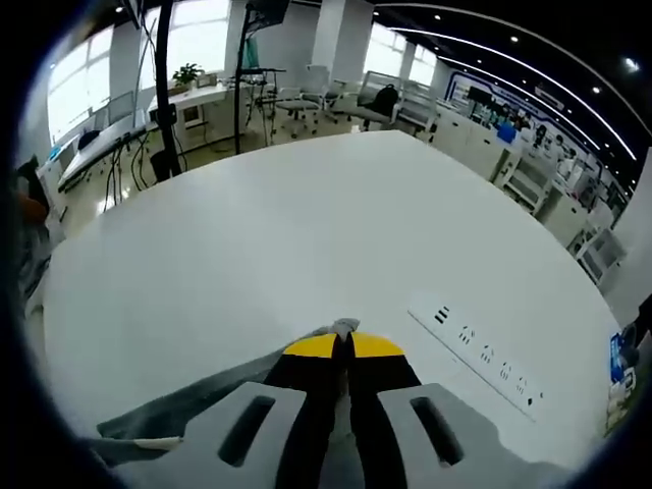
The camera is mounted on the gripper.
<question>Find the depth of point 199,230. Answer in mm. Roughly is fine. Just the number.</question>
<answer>261</answer>
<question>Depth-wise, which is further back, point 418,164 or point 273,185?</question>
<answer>point 418,164</answer>
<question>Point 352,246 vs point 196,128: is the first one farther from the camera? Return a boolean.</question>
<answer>false</answer>
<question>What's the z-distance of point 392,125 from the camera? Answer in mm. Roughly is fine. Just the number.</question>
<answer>2244</answer>
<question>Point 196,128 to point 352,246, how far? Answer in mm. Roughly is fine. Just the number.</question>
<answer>3555</answer>
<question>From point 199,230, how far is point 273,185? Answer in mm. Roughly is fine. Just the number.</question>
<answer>152</answer>
